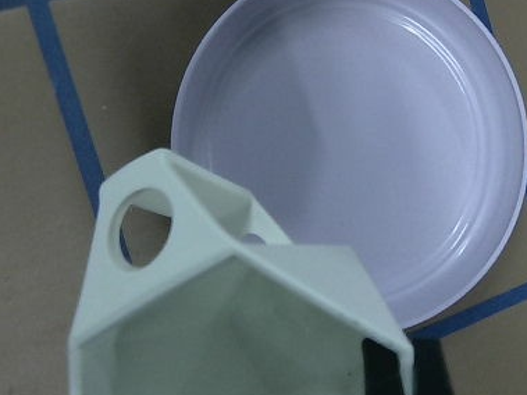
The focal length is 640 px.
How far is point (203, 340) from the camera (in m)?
0.195
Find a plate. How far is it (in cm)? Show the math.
Pixel: (346, 92)
Edges: (231, 9), (512, 226)
Apparent size = √((512 − 231)² + (226 − 9)²) = 355 px
Actual size ≈ 19.5 cm
Depth = focal length × actual size ÷ apparent size = 640 × 19.5 ÷ 355 = 35.2 cm
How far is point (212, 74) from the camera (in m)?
0.328
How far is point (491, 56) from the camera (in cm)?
37.1
